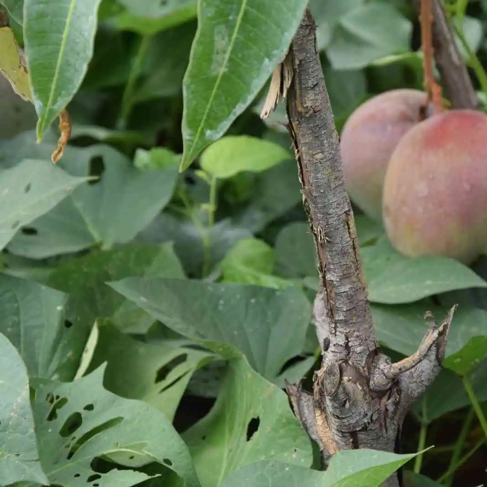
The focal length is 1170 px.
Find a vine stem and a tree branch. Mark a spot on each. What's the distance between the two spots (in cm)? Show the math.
Vine stem: at (480, 417), depth ≈ 69.1 cm
Tree branch: at (327, 203), depth ≈ 54.1 cm
Difference across the image ≈ 14.8 cm
Depth difference = 69.1 - 54.1 = 15.0 cm
Distance = √(difference across the image² + depth difference²) = √(14.8² + 15.0²) = 21.1 cm
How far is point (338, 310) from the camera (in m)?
0.570
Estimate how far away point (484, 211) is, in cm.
75.5
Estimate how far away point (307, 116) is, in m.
0.524
